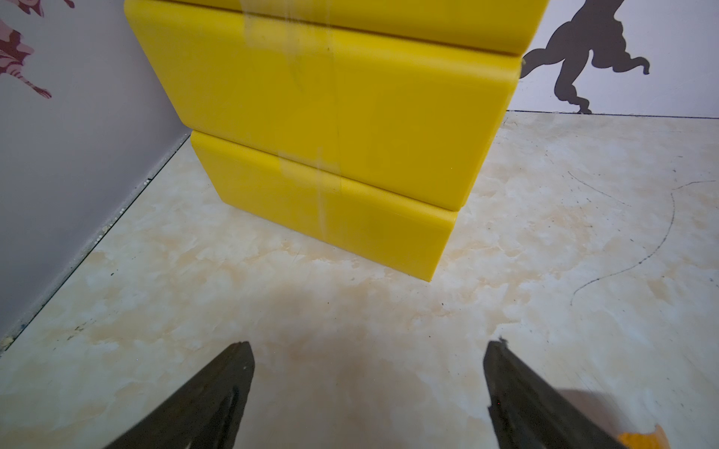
### In the left-right direction, how far is the drawer at (380, 109) from the fingers?
Right: 0.9 centimeters.

### Tell me how much farther the gripper must advance to line up with the drawer at (380, 109).
Around 6.3 centimeters.

### In the camera on the hand, the drawer at (380, 109) is how much up or down from the gripper center line?
Up: 7.6 centimeters.

